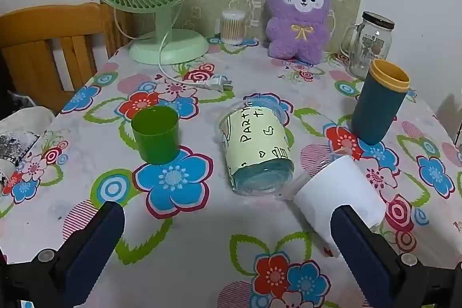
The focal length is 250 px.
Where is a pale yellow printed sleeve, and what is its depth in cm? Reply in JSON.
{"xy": [258, 151], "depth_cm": 20.7}
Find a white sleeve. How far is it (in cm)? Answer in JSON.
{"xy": [338, 197], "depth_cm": 18.3}
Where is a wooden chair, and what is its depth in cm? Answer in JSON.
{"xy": [51, 45], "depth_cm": 59.3}
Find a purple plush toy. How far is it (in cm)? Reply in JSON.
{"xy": [300, 8], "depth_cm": 43.7}
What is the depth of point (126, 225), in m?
0.209
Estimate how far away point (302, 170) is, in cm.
27.3
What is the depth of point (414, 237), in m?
0.198
